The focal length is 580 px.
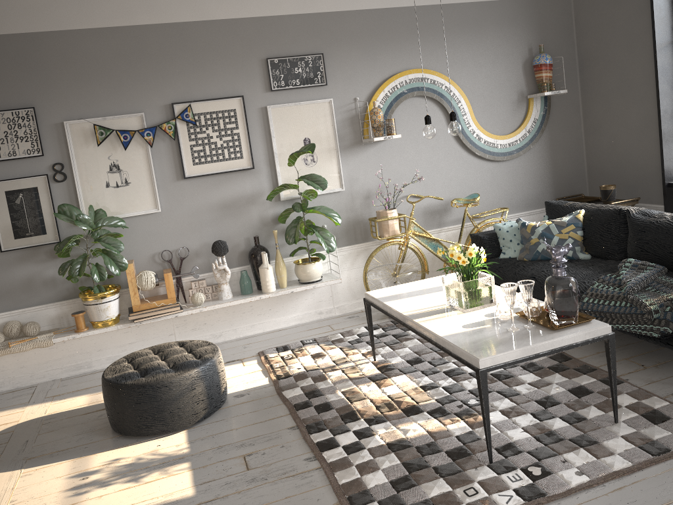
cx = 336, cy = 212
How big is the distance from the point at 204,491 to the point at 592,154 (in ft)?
15.7

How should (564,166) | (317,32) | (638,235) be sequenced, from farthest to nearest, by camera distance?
(564,166), (317,32), (638,235)

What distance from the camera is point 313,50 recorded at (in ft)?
16.3

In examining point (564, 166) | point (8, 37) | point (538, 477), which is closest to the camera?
point (538, 477)

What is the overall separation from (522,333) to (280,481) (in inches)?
52.6

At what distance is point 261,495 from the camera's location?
2.63 m

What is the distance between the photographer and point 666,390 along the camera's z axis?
307 centimetres

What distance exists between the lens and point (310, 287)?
4.79 m

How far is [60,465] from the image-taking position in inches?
124

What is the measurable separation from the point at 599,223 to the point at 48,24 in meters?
4.34

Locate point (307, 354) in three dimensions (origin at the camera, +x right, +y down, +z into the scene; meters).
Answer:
(-0.21, 1.04, 4.26)

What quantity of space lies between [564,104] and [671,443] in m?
3.90

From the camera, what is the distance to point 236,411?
11.6 ft

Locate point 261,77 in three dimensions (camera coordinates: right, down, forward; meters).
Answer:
(-0.63, -1.13, 4.84)

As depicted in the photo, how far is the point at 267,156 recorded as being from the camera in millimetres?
4907

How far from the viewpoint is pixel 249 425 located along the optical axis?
3.32 m

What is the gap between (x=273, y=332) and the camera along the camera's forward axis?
494 cm

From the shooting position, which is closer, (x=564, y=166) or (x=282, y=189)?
(x=282, y=189)

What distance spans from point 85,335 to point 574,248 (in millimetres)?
3684

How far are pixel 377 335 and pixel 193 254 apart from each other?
164 cm

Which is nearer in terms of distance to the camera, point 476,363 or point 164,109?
point 476,363

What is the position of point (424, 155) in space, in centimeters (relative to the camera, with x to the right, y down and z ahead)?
(81, -53, 534)

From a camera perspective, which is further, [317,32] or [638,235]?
[317,32]
